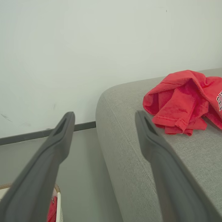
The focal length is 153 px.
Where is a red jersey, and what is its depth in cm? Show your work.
Location: (195, 102)
Opposite edges: (195, 71), (198, 129)
Size in the image = √((198 - 195)² + (129 - 71)²) = 58 px
Actual size ≈ 11.4 cm
Depth = focal length · actual size / size in the image = 153 · 11.4 / 58 = 30.1 cm
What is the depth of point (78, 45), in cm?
69.9
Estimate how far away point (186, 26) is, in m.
0.71
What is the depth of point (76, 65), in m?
0.75
